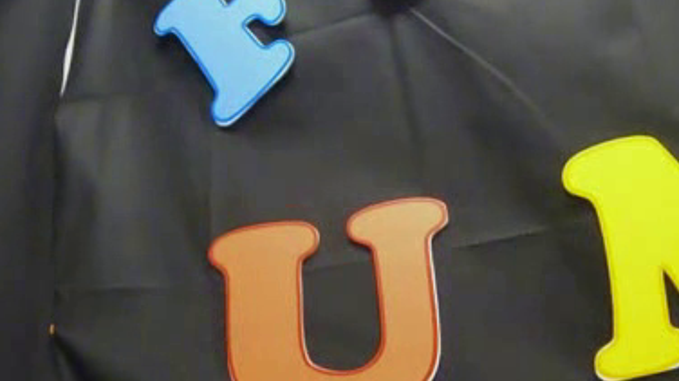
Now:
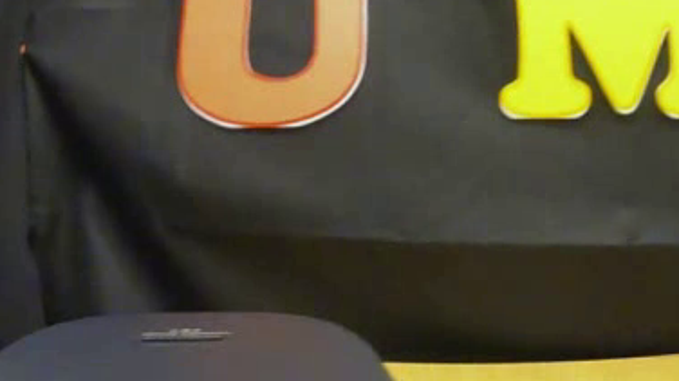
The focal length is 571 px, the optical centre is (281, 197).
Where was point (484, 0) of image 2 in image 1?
[567, 253]
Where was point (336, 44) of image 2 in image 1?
[406, 328]
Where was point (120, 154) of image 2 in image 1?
out of view
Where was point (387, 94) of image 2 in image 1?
[469, 380]
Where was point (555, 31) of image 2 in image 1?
[649, 278]
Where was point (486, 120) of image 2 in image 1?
out of view
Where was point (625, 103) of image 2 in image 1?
out of view
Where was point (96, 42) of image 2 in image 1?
[133, 320]
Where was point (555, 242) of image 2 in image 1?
out of view
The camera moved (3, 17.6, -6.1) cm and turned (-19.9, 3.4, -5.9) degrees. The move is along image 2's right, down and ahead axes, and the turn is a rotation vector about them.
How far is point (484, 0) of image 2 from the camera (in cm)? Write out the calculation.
In image 1: (567, 253)
Lens distortion: too large to triangulate
Depth by eye ~ 64.4 cm
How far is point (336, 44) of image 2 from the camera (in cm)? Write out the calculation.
In image 1: (406, 328)
Lens distortion: too large to triangulate
Depth by eye ~ 72.7 cm
